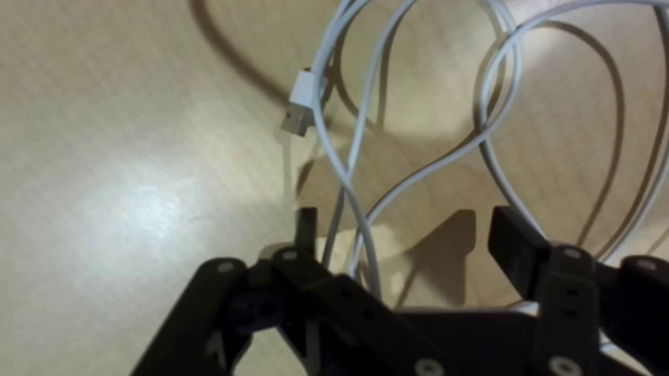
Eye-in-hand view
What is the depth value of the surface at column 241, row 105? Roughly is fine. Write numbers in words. sixteen centimetres
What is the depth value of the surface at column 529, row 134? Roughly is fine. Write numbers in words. seventeen centimetres
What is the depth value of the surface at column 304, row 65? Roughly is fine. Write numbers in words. sixteen centimetres
